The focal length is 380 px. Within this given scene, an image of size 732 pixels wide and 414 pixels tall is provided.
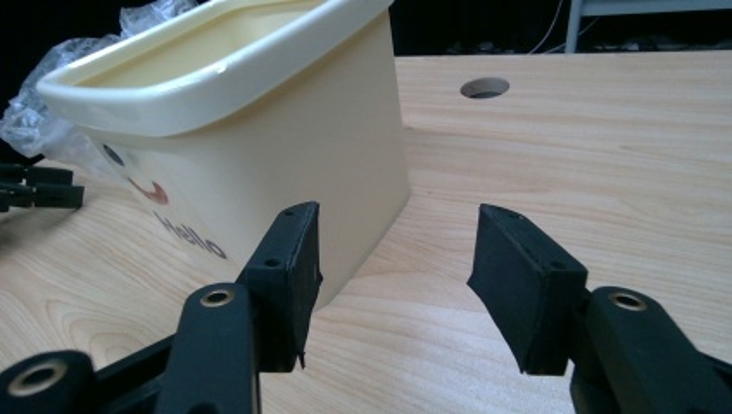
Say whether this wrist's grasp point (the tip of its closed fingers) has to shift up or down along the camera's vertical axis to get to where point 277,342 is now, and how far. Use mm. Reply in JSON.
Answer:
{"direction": "down", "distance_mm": 20}

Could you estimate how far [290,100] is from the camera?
0.17 metres

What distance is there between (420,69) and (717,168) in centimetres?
31.3

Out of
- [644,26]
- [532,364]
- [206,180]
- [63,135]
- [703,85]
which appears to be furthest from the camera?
[644,26]

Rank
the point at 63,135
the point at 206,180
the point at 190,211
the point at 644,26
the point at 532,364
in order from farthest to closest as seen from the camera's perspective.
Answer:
the point at 644,26 > the point at 63,135 > the point at 190,211 > the point at 206,180 > the point at 532,364

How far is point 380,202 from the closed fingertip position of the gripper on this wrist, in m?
0.14

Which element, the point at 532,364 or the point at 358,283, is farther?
the point at 358,283

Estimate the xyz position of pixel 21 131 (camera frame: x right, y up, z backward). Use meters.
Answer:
(-0.259, 0.056, -0.280)

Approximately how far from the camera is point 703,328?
0.17 meters

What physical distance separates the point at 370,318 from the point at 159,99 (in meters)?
0.15

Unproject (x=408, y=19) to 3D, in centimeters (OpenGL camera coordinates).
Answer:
(18.9, 82.4, -164.4)

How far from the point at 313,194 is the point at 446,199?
12.1cm

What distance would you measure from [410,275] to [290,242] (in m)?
0.17

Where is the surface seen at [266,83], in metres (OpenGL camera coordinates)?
(-0.038, 0.048, -0.146)

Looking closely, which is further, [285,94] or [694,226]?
[694,226]

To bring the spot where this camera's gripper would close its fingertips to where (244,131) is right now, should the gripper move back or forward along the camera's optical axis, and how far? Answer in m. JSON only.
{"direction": "forward", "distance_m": 0.039}

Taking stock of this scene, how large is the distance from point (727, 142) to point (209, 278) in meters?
0.38

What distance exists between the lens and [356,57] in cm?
19.6

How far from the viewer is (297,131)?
6.85 inches

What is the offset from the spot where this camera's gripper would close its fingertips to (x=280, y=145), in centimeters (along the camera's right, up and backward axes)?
(-4.7, 3.4, -5.6)

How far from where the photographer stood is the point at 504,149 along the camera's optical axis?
12.14 inches

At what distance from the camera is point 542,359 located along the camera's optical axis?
0.07 m

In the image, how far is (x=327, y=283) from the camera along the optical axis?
0.22 metres

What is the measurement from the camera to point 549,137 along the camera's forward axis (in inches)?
12.07

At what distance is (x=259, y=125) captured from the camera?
0.16 metres

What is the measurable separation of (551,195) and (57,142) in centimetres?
36.4

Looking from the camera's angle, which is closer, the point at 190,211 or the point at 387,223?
the point at 190,211
